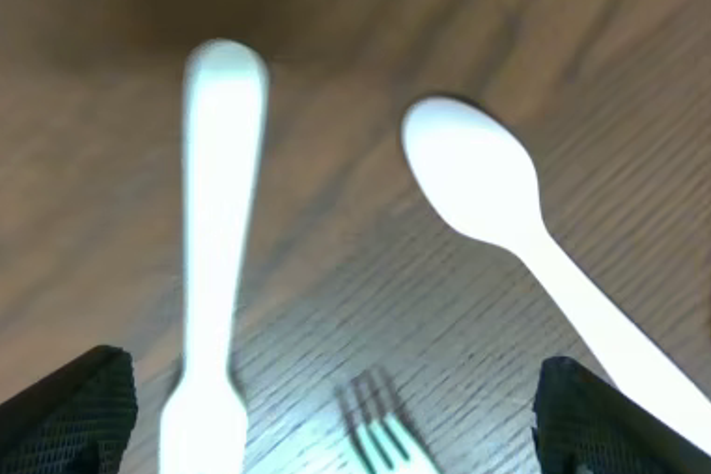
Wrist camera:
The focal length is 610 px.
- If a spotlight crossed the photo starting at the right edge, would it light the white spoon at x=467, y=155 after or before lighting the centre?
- before
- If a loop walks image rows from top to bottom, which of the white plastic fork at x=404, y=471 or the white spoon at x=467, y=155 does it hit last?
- the white plastic fork
